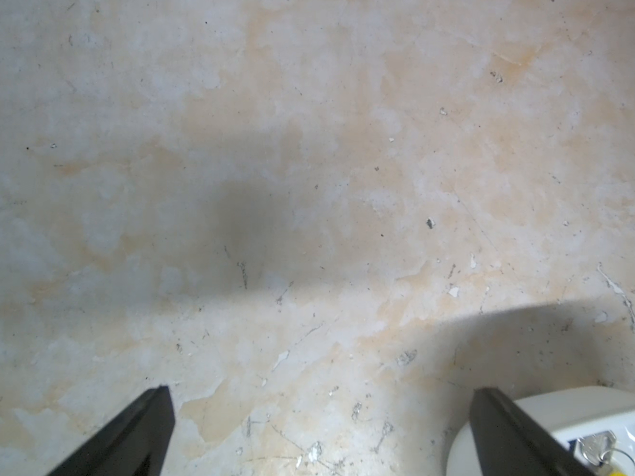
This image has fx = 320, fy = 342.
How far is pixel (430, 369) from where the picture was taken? 0.208 meters or so.
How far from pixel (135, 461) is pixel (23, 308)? That's roughly 0.172 meters.
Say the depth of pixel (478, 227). 0.222 meters, roughly.
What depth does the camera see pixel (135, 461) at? The depth is 0.084 meters.
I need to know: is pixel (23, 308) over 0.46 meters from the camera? nope
